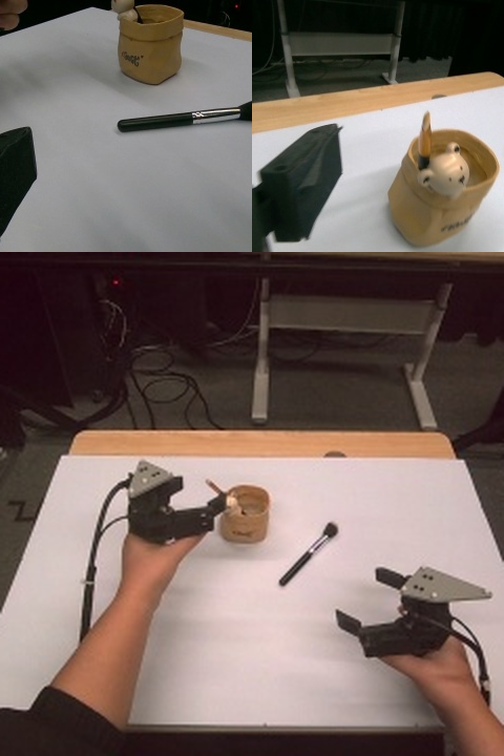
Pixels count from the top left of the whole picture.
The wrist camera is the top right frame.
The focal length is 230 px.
So which is further, the pen at (426, 138) or point (314, 19)?
Answer: Point (314, 19).
I want to know how far point (361, 126) is from the camera.
Answer: About 31.9 cm.
Distance of point (336, 13) relative to the pen at (426, 138)?
Answer: About 159.8 cm.
